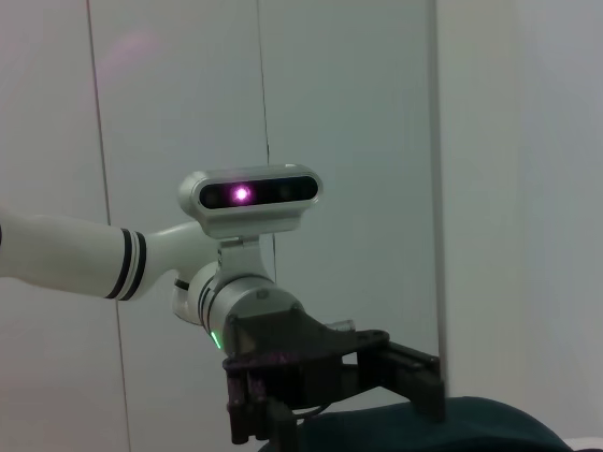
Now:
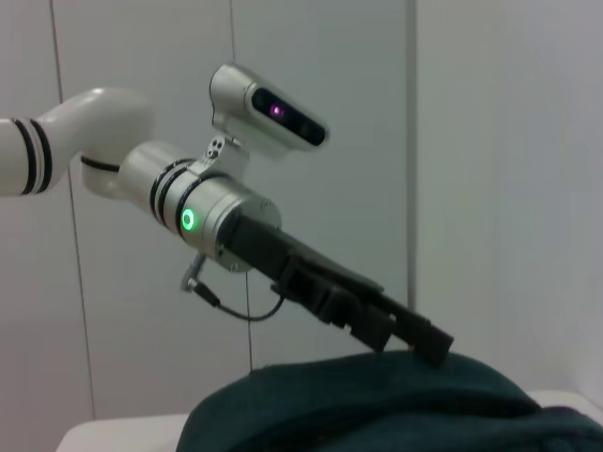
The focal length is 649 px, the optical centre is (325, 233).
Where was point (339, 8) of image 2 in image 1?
[365, 71]
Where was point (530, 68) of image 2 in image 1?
[552, 125]
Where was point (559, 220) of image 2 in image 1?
[587, 270]
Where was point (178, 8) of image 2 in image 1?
[215, 76]
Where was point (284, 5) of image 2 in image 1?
[314, 71]
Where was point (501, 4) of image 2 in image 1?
[521, 66]
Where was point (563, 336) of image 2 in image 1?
[597, 384]
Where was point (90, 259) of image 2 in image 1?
[131, 314]
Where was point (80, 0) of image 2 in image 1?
[124, 72]
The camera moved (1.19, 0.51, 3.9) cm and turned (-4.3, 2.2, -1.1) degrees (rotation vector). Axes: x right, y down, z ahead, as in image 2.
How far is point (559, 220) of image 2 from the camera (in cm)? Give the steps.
Match in image 1: (587, 270)
Lens distortion: small
Corrected for the turn = (587, 270) rotated by (4.3, -2.2, 1.1) degrees = (558, 226)
Parallax in y = 226 − 220 = 6 px, too small to triangulate
Depth ≈ 75.2 cm
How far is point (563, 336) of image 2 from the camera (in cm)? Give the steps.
Match in image 1: (597, 384)
Lens distortion: small
Corrected for the turn = (597, 384) rotated by (4.3, -2.2, 1.1) degrees = (562, 336)
Parallax in x = 562 − 563 = -1 px, too small to triangulate
Depth ≈ 76.6 cm
